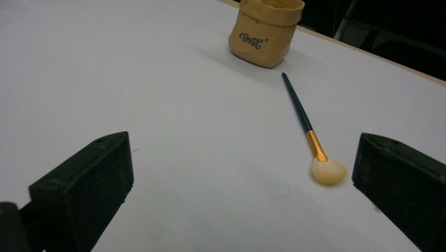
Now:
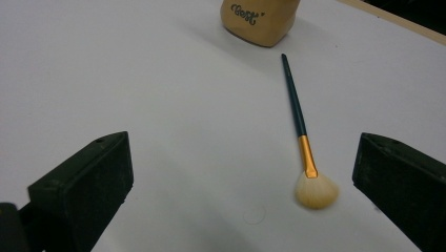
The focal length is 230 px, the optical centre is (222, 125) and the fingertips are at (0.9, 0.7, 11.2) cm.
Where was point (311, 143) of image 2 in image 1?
[317, 136]
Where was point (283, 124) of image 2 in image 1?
[291, 123]
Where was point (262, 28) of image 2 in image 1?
[266, 52]
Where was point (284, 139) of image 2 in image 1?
[293, 134]
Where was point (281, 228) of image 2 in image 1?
[303, 200]
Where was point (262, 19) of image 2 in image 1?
[266, 44]
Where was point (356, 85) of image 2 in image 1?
[346, 96]
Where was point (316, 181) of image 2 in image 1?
[327, 163]
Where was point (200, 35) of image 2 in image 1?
[211, 58]
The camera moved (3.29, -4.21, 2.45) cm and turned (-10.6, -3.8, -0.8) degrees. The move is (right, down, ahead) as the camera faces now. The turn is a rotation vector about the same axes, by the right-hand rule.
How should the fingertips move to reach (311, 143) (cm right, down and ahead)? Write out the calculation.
Same point in image 1: (317, 136)
Lens distortion: small
Corrected for the turn = (317, 136) rotated by (10.6, 3.8, 0.8) degrees = (336, 94)
Disparity in y = 94 - 143 = -49 px
Pixels from centre = 94 - 125 = -31 px
Depth = (focal length · move down - pixels from centre · move ahead) / disparity = (230 · (-4.21) - (-31) · 2.45) / (-49) = (-968.3 - (-75.95)) / (-49) = -892.35 / (-49) = 18.2 cm
Right of the camera = (x - centre x) · depth / focal length = (311 - 222) · 18.2 / 230 = 7.0 cm
Down from the camera = (y - centre y) · depth / focal length = (143 - 125) · 18.2 / 230 = 1.4 cm
From the fingertips = (right, down, depth) - fingertips = (7.0, 1.4, 18.2) - (0.9, 0.7, 11.2) = (6.1, 0.7, 7.0) cm
If I closed now, would that point be between the fingertips? no
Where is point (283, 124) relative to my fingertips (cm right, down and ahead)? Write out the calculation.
Same point in image 1: (291, 123)
Lens distortion: small
Corrected for the turn = (291, 123) rotated by (10.6, 3.8, 0.8) degrees = (310, 80)
Disparity in y = 80 - 124 = -44 px
Pixels from centre = 80 - 125 = -45 px
Depth = (focal length · move down - pixels from centre · move ahead) / disparity = (230 · (-4.21) - (-45) · 2.45) / (-44) = (-968.3 - (-110.25)) / (-44) = -858.05 / (-44) = 19.5 cm
Right of the camera = (x - centre x) · depth / focal length = (283 - 222) · 19.5 / 230 = 5.2 cm
Down from the camera = (y - centre y) · depth / focal length = (124 - 125) · 19.5 / 230 = -0.1 cm
From the fingertips = (right, down, depth) - fingertips = (5.2, -0.1, 19.5) - (0.9, 0.7, 11.2) = (4.3, -0.8, 8.3) cm
If I closed now, would that point be between the fingertips? no
